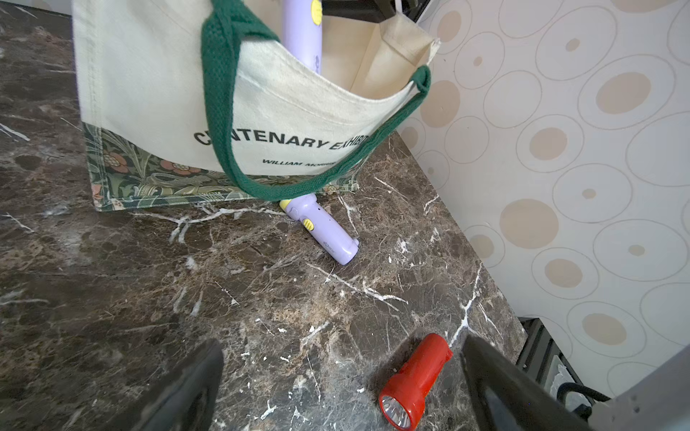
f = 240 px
Q1. Operator question: how far should I jog the arm left/right and up/down to center on the red flashlight at (408, 387), in inches? No need to be exact. Count right and up as positive.
A1. (+3, -8)

Q2. Move the end effector until it points at the green handle — how far in each direction, sideways and vertical, in inches? No need to be exact. Use signs: + is right and up.
A2. (-2, +4)

